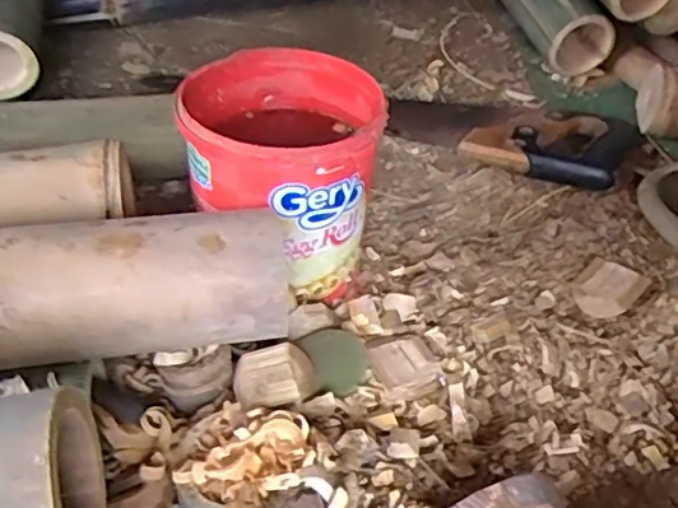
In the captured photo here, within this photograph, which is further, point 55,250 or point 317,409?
point 317,409

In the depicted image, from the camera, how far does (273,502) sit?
393 mm

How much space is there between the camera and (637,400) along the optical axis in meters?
0.494

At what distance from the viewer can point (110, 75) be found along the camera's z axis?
30.36 inches

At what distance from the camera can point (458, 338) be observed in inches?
21.01

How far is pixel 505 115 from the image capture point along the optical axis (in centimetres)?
73.8

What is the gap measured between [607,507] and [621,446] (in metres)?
0.046

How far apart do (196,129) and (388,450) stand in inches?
9.12

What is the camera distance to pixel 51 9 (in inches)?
29.80

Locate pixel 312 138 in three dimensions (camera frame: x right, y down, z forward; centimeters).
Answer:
(-2.1, -9.2, 56.0)

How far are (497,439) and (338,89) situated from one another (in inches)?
10.97

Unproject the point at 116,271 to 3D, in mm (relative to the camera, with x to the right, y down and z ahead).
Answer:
(-123, 10, 395)

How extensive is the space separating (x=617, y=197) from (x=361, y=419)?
0.355 meters

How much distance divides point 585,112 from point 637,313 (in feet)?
0.853

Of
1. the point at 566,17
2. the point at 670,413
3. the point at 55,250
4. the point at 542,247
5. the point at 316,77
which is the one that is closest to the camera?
the point at 55,250

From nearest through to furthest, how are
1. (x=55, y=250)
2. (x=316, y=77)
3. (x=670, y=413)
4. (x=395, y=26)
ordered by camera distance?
(x=55, y=250)
(x=670, y=413)
(x=316, y=77)
(x=395, y=26)

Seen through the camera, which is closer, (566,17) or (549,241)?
(549,241)

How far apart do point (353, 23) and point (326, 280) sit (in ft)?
1.570

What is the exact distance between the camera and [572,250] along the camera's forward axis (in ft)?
1.962

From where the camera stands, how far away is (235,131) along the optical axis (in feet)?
1.810

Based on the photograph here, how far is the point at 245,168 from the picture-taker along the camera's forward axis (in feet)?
1.468

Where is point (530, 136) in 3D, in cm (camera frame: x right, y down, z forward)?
(18.6, -11.4, 68.3)

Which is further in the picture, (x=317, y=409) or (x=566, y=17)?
(x=566, y=17)
